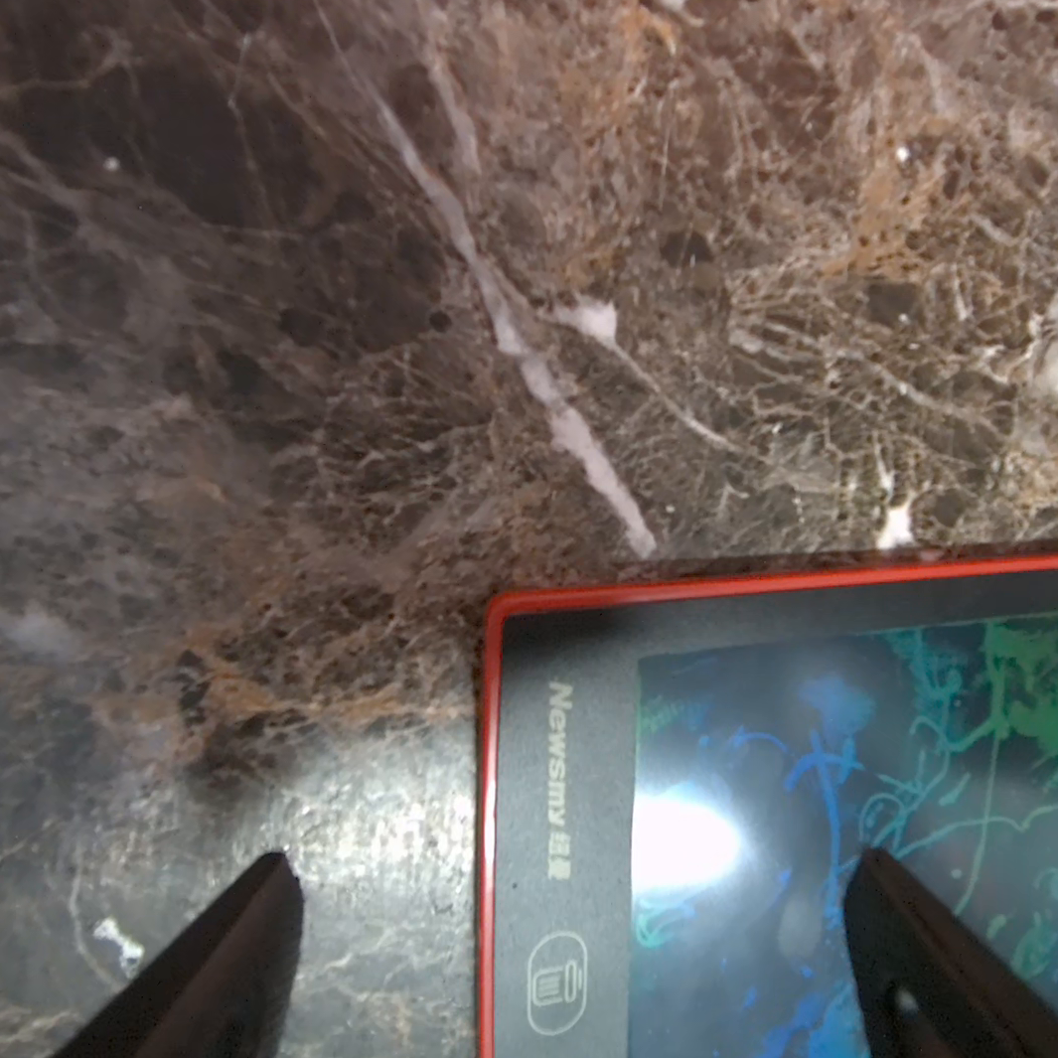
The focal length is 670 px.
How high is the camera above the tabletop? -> about 11.5 cm
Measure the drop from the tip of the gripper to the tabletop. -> about 3.2 cm
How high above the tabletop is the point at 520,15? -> about 0.0 cm
